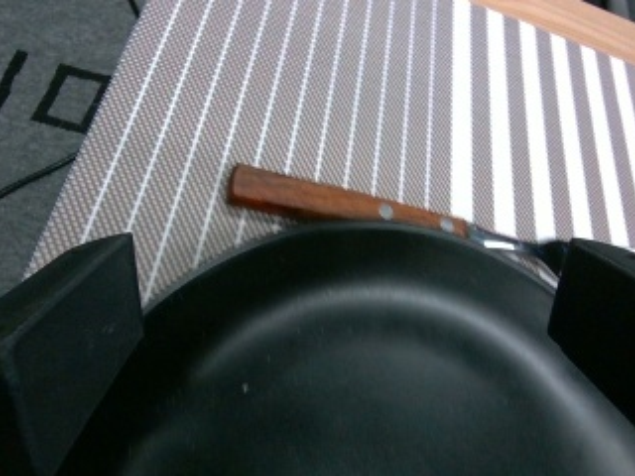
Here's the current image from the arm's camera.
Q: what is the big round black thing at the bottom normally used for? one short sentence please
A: it looks like a pan, which is normally used for cooking food.
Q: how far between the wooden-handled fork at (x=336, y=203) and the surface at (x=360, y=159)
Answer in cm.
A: 3.3 cm
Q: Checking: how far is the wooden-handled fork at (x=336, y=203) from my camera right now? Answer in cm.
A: 17.0 cm
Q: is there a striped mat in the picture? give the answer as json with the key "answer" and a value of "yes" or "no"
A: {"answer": "yes"}
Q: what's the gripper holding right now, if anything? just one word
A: nothing
